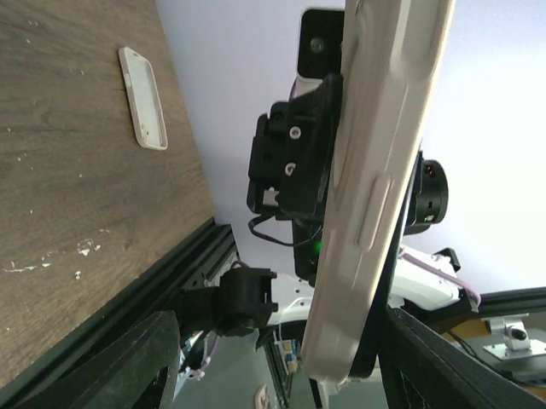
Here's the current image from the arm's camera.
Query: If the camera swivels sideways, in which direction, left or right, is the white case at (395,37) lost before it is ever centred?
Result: Left
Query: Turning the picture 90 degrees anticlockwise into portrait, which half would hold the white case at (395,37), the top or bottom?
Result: Top
